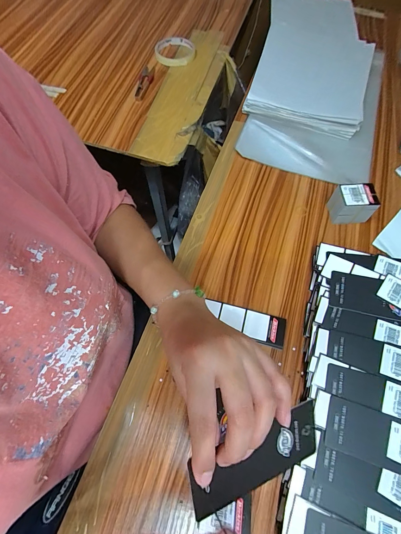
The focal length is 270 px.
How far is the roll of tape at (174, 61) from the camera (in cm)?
57.6
